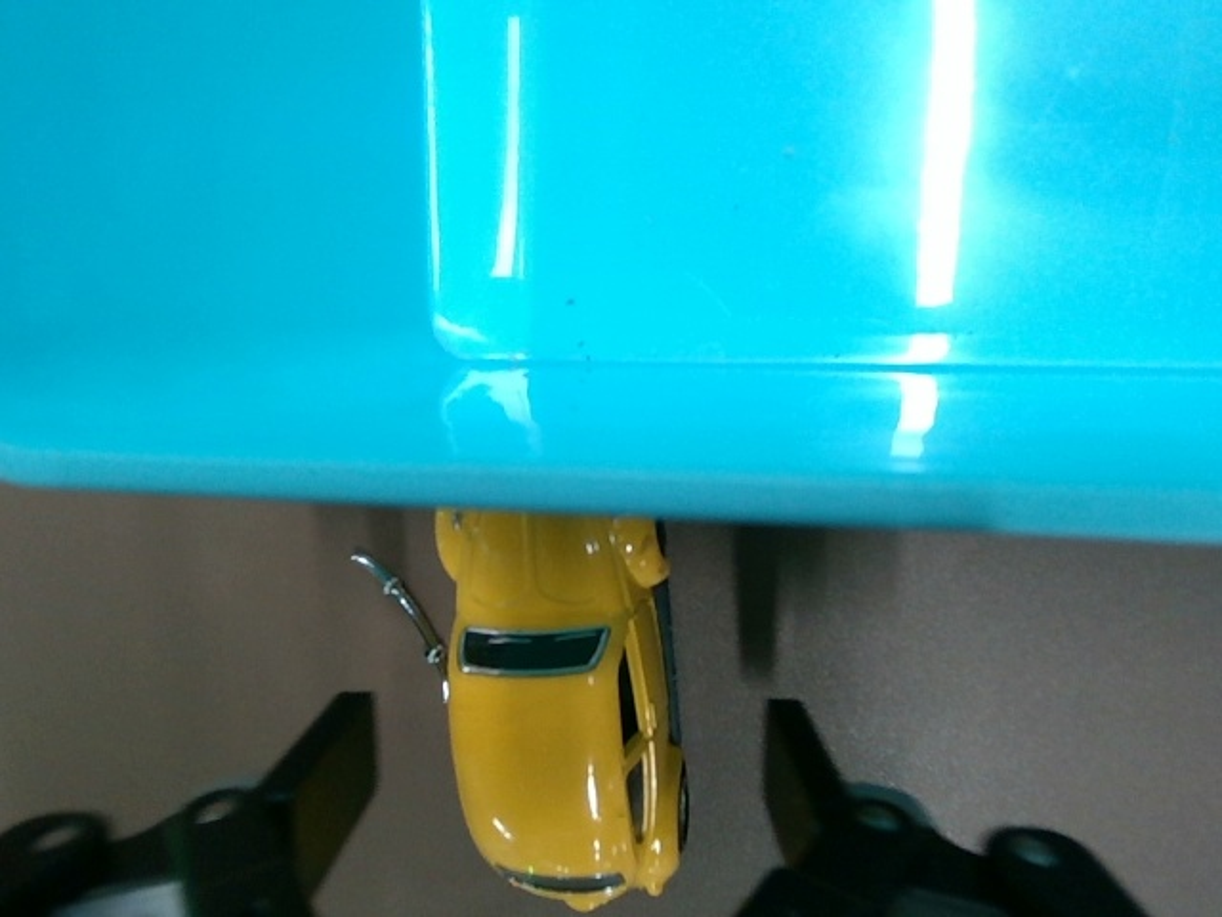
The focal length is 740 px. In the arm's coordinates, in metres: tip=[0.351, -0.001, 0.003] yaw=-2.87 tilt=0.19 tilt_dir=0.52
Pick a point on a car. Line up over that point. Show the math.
Car: at (569, 772)
Where the gripper would land: (570, 746)
Gap right in the image ≈ 0.006 m
Gap up in the image ≈ 0.009 m, ignoring height (the point only appears below the landing spot because of the viewpoint)
Image right, in the arm's axes = (cos(yaw), sin(yaw)) = (cos(-2.87), sin(-2.87)) = (-0.963, -0.268)
Image up, in the arm's axes = (-sin(yaw), cos(yaw)) = (0.268, -0.963)
Move = gap right · image right + gap up · image up = 0.006 · (-0.963, -0.268) + 0.009 · (0.268, -0.963) = (-0.003, -0.010) m
Goal = tip + move = (0.351, -0.001) + (-0.003, -0.010) = (0.348, -0.011) m
Length of the move = √((-0.003)² + (-0.010)²) = 0.010 m
Lined up before moving (within 0.02 m)? 0.010 < 0.02, so yes
